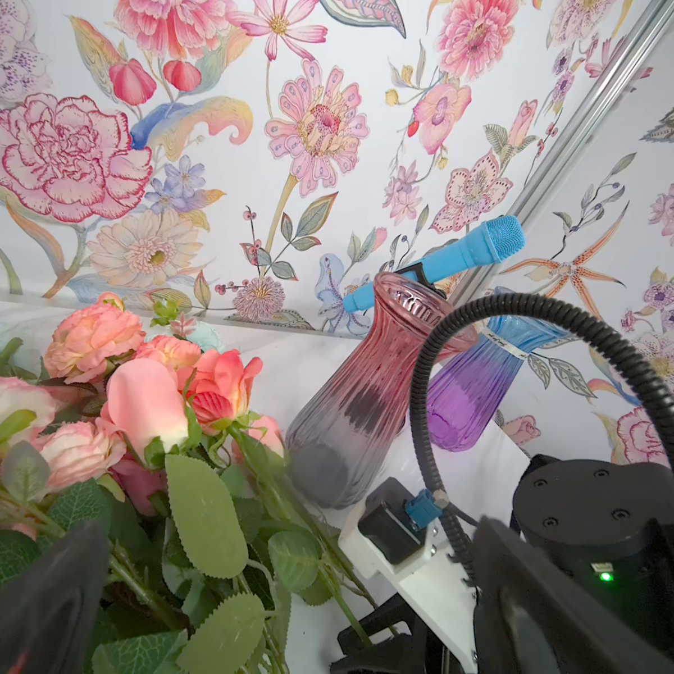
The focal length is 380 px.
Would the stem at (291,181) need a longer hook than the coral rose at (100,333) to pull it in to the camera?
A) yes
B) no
A
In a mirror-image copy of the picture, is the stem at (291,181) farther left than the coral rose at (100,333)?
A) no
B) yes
B
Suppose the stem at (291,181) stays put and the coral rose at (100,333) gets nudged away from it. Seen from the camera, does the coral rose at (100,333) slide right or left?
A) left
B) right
A
